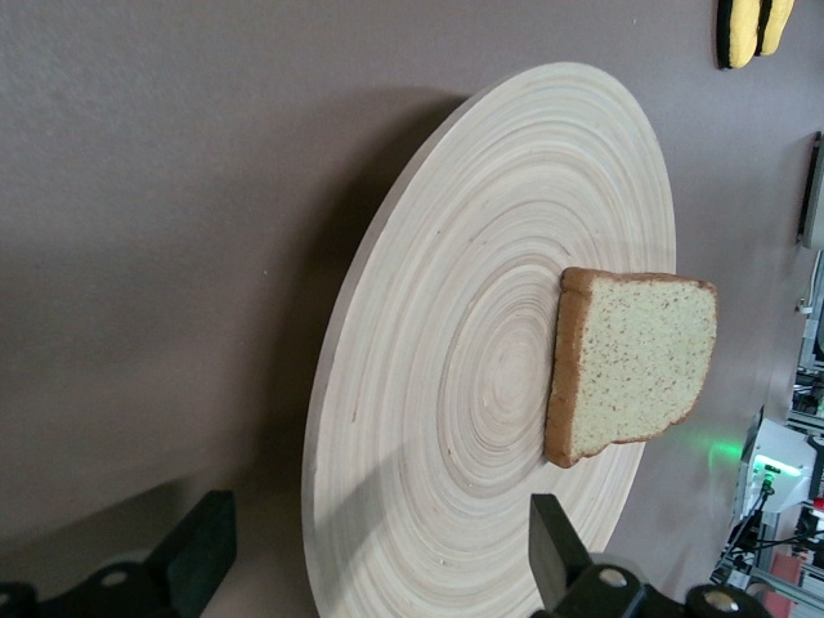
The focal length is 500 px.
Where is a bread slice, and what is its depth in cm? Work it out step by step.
Position in the image: (636, 334)
Edge pixels: (624, 442), (642, 274)
Size in the image = √((642 - 624)² + (442 - 274)²) = 169 px
Actual size ≈ 10.6 cm
Distance = focal length · actual size / size in the image = 500 · 10.6 / 169 = 31.4 cm
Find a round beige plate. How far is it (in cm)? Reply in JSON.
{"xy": [538, 180], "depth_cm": 23.1}
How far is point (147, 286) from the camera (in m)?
0.137
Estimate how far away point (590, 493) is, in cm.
33.0
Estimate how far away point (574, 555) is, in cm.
11.6
